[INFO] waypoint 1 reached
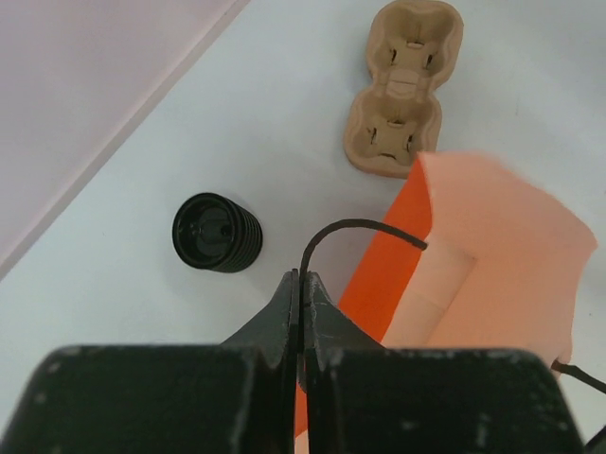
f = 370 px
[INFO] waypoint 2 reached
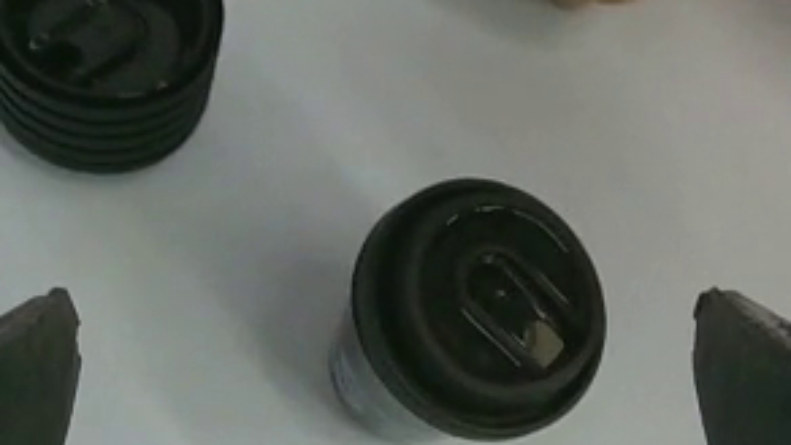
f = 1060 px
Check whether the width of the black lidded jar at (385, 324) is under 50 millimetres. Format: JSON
{"value": false}

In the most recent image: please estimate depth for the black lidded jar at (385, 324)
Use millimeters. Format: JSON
{"value_mm": 337}

